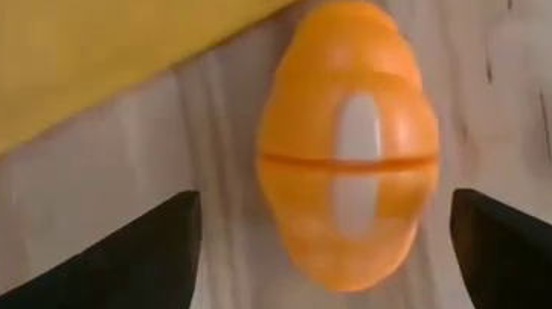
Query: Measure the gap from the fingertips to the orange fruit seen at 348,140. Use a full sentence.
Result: The gap from the gripper tips to the orange fruit seen at 348,140 is around 0.017 m.
